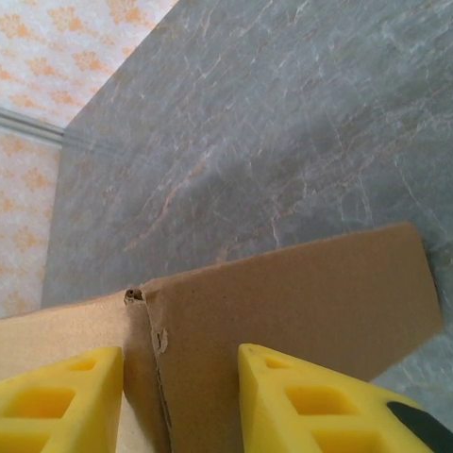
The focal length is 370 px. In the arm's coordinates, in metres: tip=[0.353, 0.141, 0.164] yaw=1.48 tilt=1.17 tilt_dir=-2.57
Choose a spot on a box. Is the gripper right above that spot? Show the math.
Box: at (176, 377)
Spot straight below the gripper: (180, 362)
Offset right in the image ≈ 0.004 m
Offset up in the image ≈ -0.004 m
Image right, in the arm's axes = (cos(yaw), sin(yaw)) = (cos(1.48), sin(1.48)) = (0.091, 0.996)
Image up, in the arm's axes = (-sin(yaw), cos(yaw)) = (-0.996, 0.091)
Move = offset right * image right + offset up * image up = 0.004 * (0.091, 0.996) + (-0.004) * (-0.996, 0.091) = (0.004, 0.004) m
Target = tip + move = (0.353, 0.141) + (0.004, 0.004) = (0.357, 0.145) m
Distance to move = sqrt(0.004^2 + 0.004^2) = 0.006 m
Lined up (within 0.02 m)? 0.006 < 0.02, so yes
